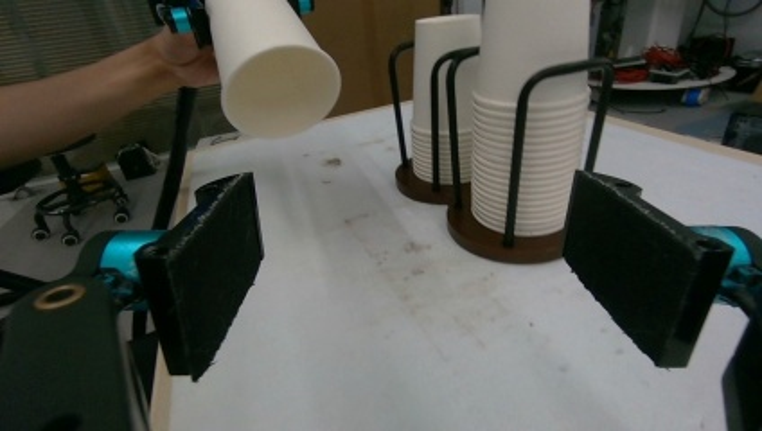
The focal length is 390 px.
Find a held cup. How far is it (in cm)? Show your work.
Pixel: (268, 61)
Endpoints: (219, 72), (328, 55)
Size in the image = √((328 − 219)² + (72 − 55)²) = 110 px
Physical size ≈ 5.8 cm
Depth = focal length × physical size ÷ size in the image = 390 × 5.8 ÷ 110 = 20.6 cm
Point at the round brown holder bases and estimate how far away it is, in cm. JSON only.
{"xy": [491, 237], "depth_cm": 28.3}
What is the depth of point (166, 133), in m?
2.863
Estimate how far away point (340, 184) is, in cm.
42.1
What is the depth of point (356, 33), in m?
1.914
